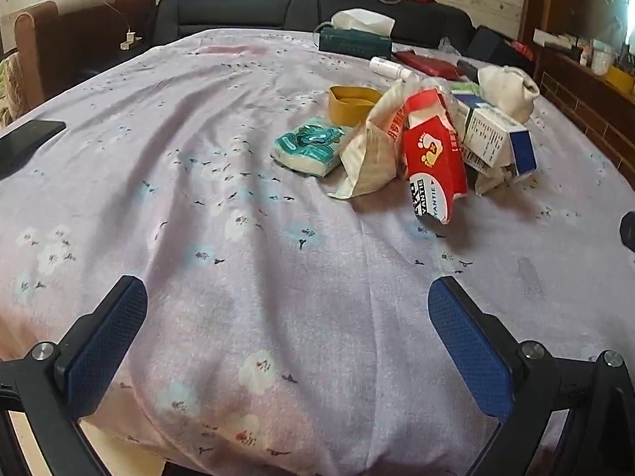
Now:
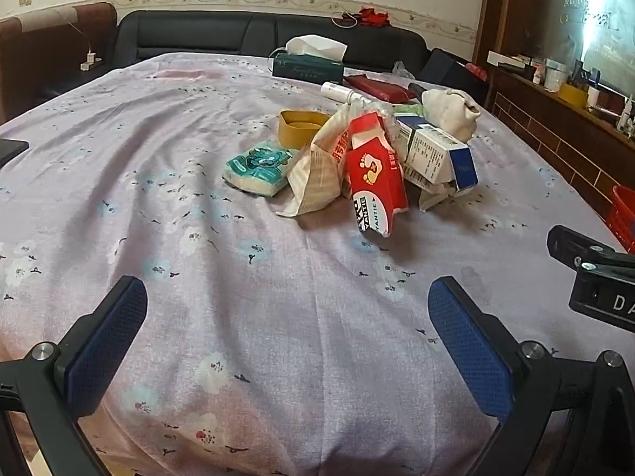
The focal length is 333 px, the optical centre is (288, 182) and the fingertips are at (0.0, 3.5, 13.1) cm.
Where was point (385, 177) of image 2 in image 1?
[445, 159]
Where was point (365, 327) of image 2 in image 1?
[421, 322]
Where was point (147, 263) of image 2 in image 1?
[190, 249]
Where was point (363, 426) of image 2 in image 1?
[414, 432]
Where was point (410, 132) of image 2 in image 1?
[468, 111]
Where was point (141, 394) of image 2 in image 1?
[179, 392]
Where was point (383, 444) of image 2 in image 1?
[432, 451]
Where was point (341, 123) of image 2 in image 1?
[396, 100]
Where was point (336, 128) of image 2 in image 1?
[392, 105]
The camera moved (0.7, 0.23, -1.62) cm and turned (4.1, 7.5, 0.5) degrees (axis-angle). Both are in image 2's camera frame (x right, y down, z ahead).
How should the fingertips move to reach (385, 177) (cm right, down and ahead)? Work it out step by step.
Same point in image 1: (445, 159)
Lens distortion: too large to triangulate
Depth by eye ≈ 22.4 cm
Right of the camera ≈ 6.7 cm
Down from the camera ≈ -0.3 cm
Offset = (right, down, depth) - fingertips = (6.7, -0.3, 22.4) - (0.0, 3.5, 13.1) = (6.7, -3.8, 9.3) cm
Is that point where the fingertips would close? no
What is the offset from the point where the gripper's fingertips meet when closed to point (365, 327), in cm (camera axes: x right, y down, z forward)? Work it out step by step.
Same point in image 1: (421, 322)
Lens distortion: too large to triangulate
Depth by eye ≈ 17.6 cm
Right of the camera ≈ 4.4 cm
Down from the camera ≈ 8.4 cm
Offset = (right, down, depth) - fingertips = (4.4, 8.4, 17.6) - (0.0, 3.5, 13.1) = (4.4, 4.9, 4.5) cm
Is that point where the fingertips would close? no
